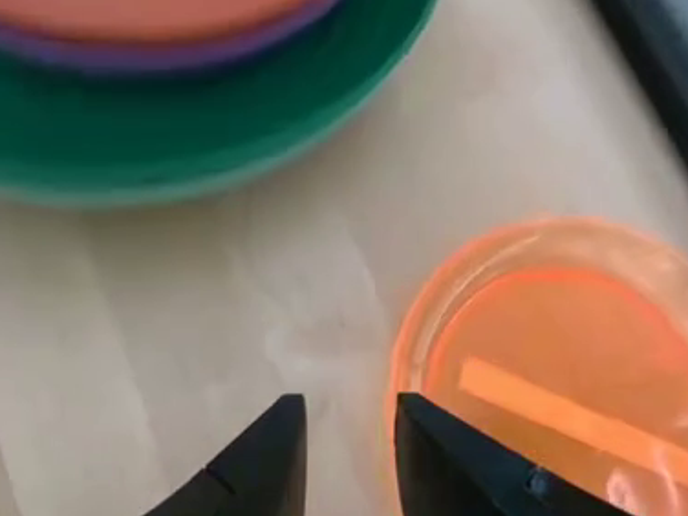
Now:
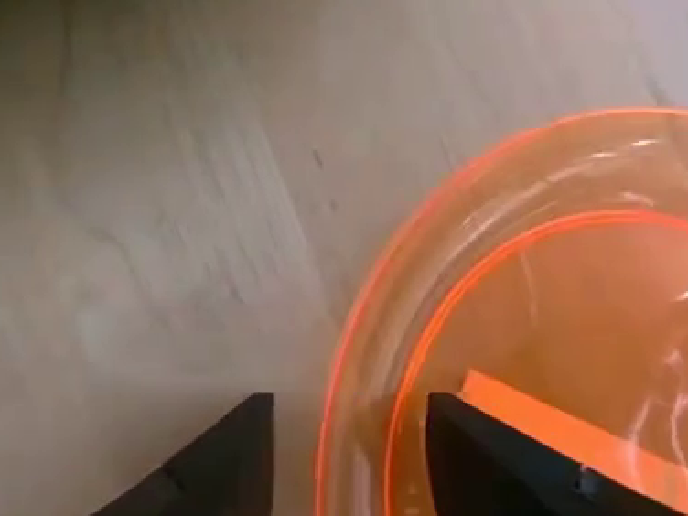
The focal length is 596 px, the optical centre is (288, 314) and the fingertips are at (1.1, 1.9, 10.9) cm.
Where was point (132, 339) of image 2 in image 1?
[291, 347]
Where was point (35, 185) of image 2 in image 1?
[239, 272]
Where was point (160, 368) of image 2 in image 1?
[306, 361]
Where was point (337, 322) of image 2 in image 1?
[394, 335]
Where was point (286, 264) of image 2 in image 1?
[367, 303]
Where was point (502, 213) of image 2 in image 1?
[482, 269]
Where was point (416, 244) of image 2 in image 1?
[435, 290]
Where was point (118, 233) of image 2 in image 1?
[279, 293]
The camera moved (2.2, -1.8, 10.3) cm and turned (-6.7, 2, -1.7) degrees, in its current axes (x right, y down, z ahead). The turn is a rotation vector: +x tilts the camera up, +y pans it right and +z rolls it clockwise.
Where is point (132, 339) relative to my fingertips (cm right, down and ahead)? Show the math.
In image 1: (291, 347)
Lens distortion: small
With the camera's turn undone = (291, 347) rotated by (6.7, -2, 1.7) degrees = (270, 277)
Shift in x = 270 - 132 = 138 px
Pixels from centre = 270 - 288 = -18 px
Depth = (focal length · move right - pixels from centre · move ahead) / shift = (596 · 2.2 - (-18) · 10.3) / 138 = (1311.2 - (-185.4)) / 138 = 1496.6 / 138 = 10.8 cm
Right of the camera = (x - centre x) · depth / focal length = (132 - 288) · 10.8 / 596 = -2.8 cm
Down from the camera = (y - centre y) · depth / focal length = (339 - 314) · 10.8 / 596 = 0.5 cm
Offset = (right, down, depth) - fingertips = (-2.8, 0.5, 10.8) - (1.1, 1.9, 10.9) = (-3.9, -1.4, -0.1) cm
Is that point where the fingertips would close? maybe
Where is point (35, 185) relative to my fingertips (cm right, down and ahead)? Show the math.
In image 1: (239, 272)
Lens distortion: small
With the camera's turn undone = (239, 272) rotated by (6.7, -2, 1.7) degrees = (219, 199)
Shift in x = 219 - 35 = 184 px
Pixels from centre = 219 - 288 = -69 px
Depth = (focal length · move right - pixels from centre · move ahead) / shift = (596 · 2.2 - (-69) · 10.3) / 184 = (1311.2 - (-710.7)) / 184 = 2021.9 / 184 = 11.0 cm
Right of the camera = (x - centre x) · depth / focal length = (35 - 288) · 11.0 / 596 = -4.7 cm
Down from the camera = (y - centre y) · depth / focal length = (185 - 314) · 11.0 / 596 = -2.4 cm
Offset = (right, down, depth) - fingertips = (-4.7, -2.4, 11.0) - (1.1, 1.9, 10.9) = (-5.8, -4.3, 0.1) cm
Is that point where the fingertips would close? no
